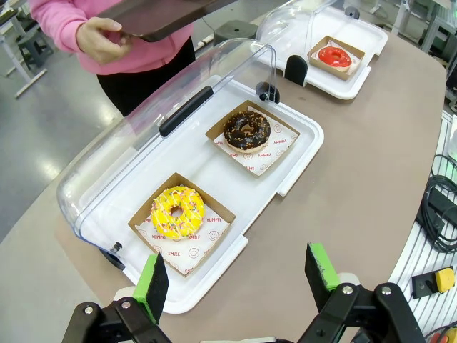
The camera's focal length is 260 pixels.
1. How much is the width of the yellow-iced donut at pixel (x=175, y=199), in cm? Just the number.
9.2
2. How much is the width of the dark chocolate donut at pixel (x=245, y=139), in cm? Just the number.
9.0
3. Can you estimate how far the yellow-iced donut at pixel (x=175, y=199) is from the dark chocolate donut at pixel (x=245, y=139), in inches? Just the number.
6.8
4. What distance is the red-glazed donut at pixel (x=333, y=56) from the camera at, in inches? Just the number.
23.5
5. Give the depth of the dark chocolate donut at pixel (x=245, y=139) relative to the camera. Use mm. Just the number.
491
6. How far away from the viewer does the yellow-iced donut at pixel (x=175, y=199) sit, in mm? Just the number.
436
